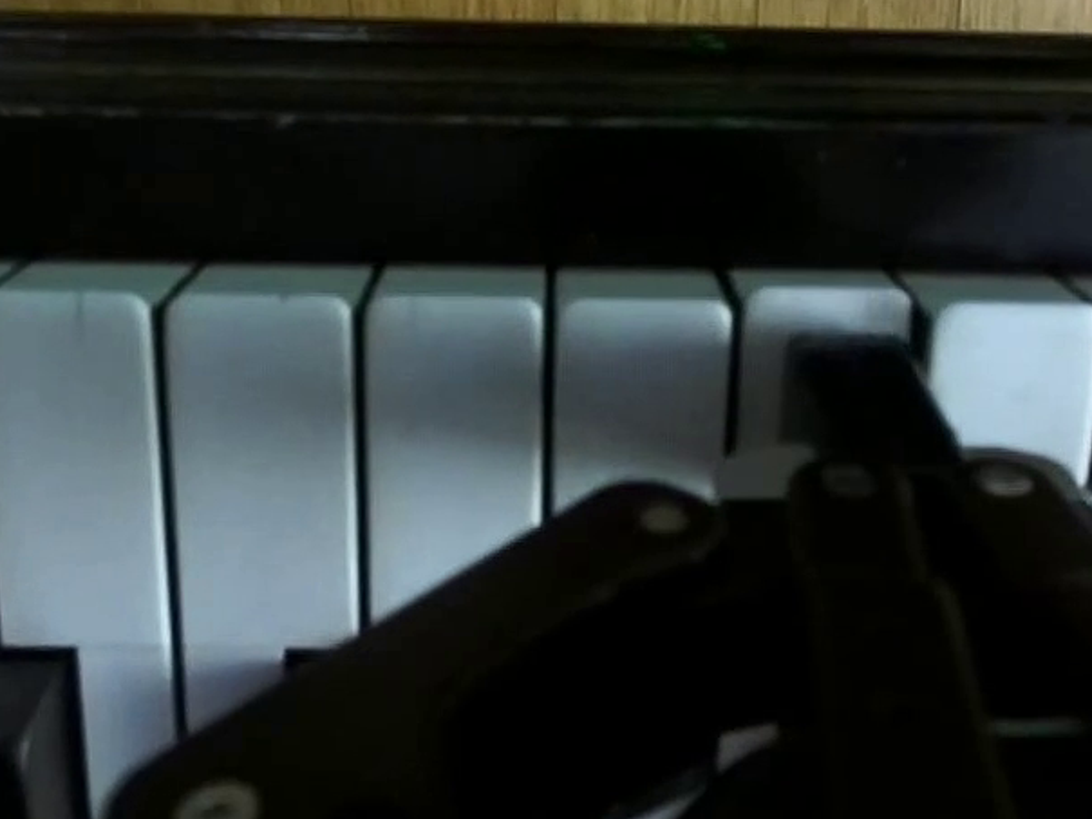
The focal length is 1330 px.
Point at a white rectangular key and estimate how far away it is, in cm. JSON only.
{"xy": [255, 317], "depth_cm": 16.2}
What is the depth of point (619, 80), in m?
0.19
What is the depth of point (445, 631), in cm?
10.4
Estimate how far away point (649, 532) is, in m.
0.12
